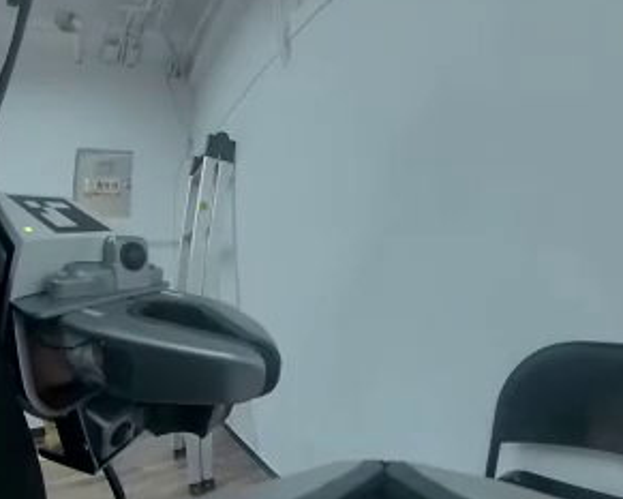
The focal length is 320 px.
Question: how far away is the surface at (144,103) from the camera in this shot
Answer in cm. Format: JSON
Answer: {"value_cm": 279}

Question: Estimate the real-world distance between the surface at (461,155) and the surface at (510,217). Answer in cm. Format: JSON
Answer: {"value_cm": 19}

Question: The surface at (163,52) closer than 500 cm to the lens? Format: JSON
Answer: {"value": true}

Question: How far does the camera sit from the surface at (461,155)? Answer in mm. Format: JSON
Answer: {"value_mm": 654}

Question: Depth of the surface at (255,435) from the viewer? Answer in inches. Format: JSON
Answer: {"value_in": 67}

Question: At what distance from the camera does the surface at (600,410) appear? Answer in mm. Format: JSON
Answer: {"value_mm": 347}

